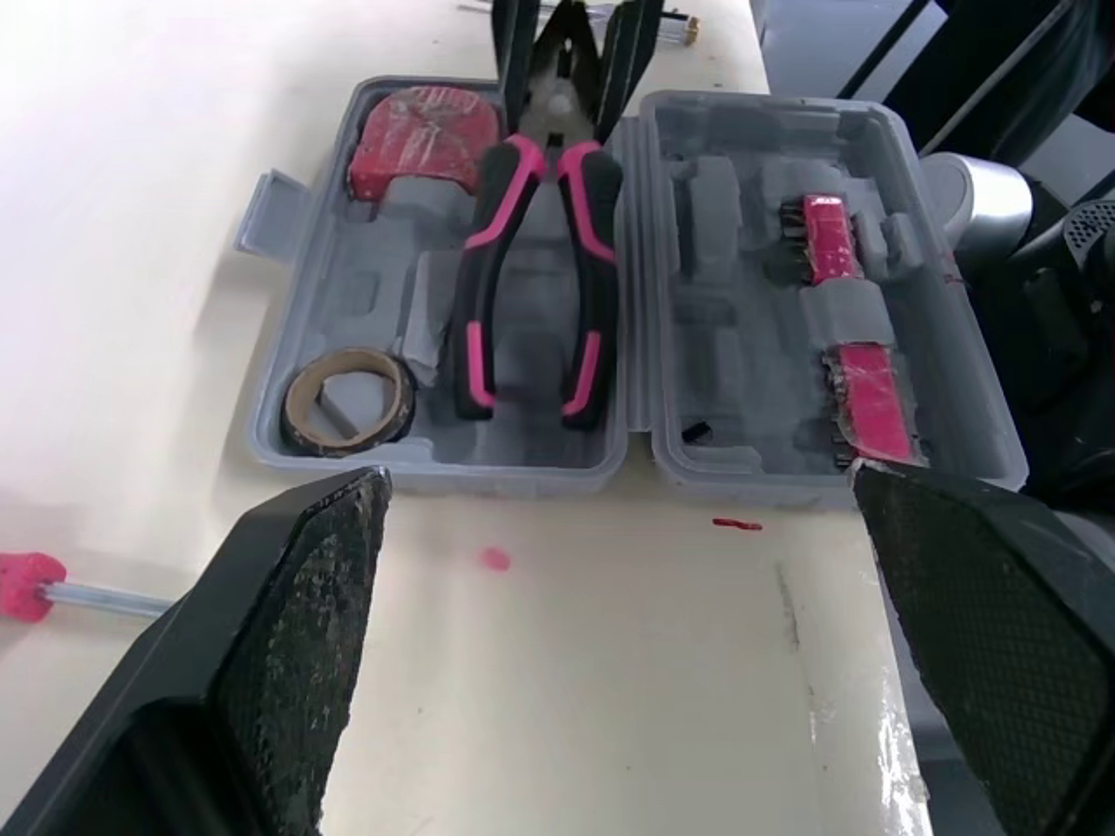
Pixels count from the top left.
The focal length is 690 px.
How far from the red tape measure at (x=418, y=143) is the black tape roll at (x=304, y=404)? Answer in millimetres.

125 millimetres.

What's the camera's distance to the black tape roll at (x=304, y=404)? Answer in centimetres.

22.7 centimetres.

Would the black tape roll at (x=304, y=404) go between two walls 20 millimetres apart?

No.

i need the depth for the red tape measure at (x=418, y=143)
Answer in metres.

0.283 metres.

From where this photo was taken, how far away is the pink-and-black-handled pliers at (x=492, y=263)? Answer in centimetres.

22.5 centimetres.

